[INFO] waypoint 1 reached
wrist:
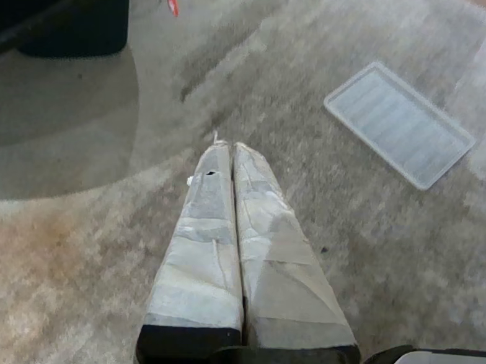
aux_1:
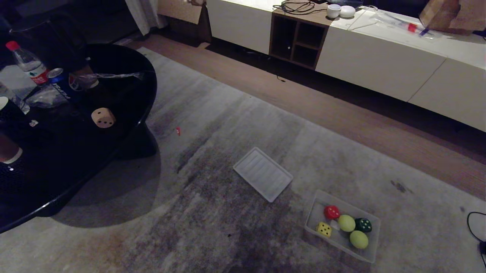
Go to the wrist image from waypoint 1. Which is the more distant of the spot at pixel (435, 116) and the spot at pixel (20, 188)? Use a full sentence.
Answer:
Comparing how far the spot at pixel (435, 116) and the spot at pixel (20, 188) are from the camera, the farther is the spot at pixel (435, 116).
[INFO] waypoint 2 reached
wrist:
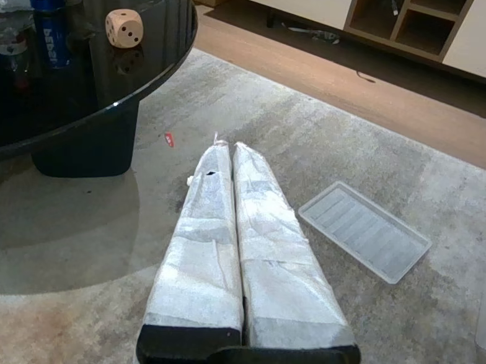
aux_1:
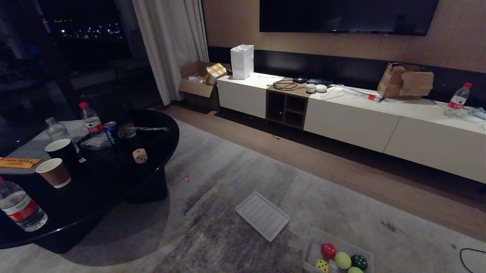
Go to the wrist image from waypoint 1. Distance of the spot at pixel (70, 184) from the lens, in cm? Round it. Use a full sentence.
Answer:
The spot at pixel (70, 184) sits 72 centimetres from the camera.
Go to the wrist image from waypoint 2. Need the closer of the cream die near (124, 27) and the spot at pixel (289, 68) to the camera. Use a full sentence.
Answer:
Comparing the cream die near (124, 27) with the spot at pixel (289, 68), the nearer to the camera is the cream die near (124, 27).
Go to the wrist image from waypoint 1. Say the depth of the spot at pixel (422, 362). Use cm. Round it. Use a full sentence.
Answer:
Seen from the camera, the spot at pixel (422, 362) lies at a depth of 44 centimetres.
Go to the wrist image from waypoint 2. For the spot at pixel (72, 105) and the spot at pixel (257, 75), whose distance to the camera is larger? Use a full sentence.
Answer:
Of the pair the spot at pixel (72, 105) and the spot at pixel (257, 75), the one farther out is the spot at pixel (257, 75).
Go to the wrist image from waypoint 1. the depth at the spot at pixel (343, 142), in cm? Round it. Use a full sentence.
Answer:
From the lens, the spot at pixel (343, 142) is about 84 centimetres away.
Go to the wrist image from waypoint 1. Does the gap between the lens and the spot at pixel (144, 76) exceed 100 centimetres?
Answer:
No.
